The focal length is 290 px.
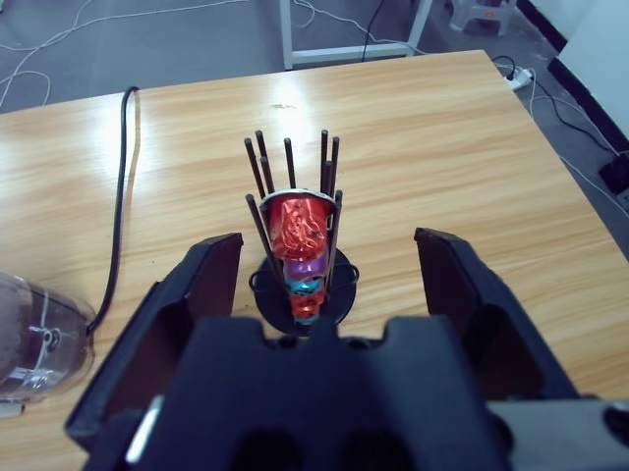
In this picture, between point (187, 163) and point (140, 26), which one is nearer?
point (187, 163)

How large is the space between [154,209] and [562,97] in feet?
7.146

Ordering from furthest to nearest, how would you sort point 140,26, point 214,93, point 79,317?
point 140,26
point 214,93
point 79,317

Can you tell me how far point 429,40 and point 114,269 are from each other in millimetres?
2156

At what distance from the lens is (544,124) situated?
153.0 centimetres

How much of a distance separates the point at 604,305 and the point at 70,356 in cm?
56.1

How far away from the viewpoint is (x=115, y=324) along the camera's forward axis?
300 millimetres

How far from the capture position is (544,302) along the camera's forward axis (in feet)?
1.085

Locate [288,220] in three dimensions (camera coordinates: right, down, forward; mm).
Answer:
(-15, -13, 132)

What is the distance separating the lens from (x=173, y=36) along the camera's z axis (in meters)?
1.685

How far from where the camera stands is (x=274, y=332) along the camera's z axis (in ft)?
0.998

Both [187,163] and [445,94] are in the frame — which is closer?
[187,163]

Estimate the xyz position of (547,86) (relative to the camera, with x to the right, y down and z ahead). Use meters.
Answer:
(1.304, -0.946, 1.658)

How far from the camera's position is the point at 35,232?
338mm

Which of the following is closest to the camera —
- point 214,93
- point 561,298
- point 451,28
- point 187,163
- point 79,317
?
point 79,317

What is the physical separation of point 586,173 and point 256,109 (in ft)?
5.603

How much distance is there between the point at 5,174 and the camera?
1.211ft

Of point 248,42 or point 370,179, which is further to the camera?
point 248,42

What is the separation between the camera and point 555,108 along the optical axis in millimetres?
1584

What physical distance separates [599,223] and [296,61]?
1634 millimetres

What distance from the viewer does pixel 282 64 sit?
1625mm

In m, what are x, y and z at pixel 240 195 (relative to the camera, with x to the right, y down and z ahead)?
(-0.104, -0.069, 0.370)

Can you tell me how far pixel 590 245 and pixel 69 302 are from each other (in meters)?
0.593
